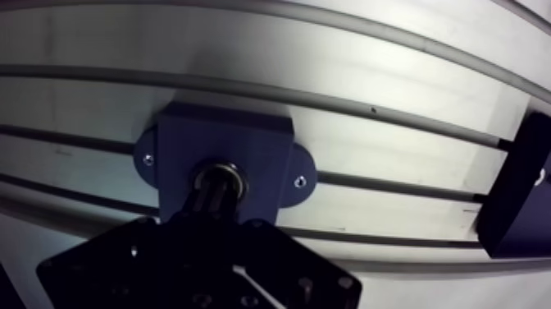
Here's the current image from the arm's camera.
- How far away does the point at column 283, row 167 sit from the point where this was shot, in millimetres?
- ~175 millimeters
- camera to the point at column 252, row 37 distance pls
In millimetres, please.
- ~164 millimeters
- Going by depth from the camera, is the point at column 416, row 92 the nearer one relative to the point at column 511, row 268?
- yes
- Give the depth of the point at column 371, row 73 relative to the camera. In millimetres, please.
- ~173 millimeters
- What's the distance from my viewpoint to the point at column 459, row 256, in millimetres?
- ~250 millimeters
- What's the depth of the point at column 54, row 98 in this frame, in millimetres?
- ~177 millimeters
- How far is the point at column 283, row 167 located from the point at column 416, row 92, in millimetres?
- ~96 millimeters
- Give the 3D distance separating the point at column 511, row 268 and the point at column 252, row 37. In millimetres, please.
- ~342 millimeters
